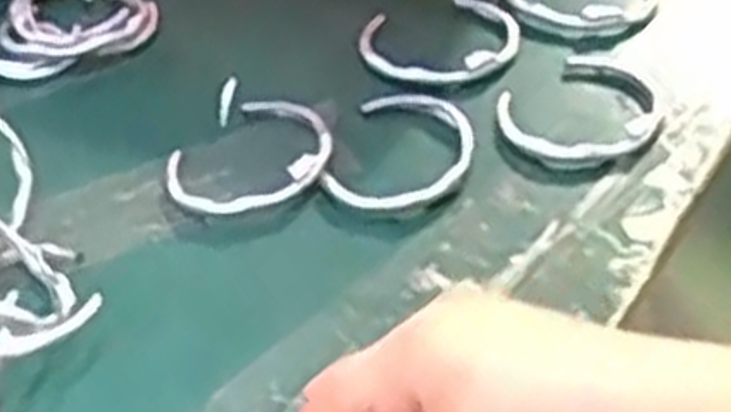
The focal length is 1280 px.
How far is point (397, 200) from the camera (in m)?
0.491
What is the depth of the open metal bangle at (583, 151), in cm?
50.6
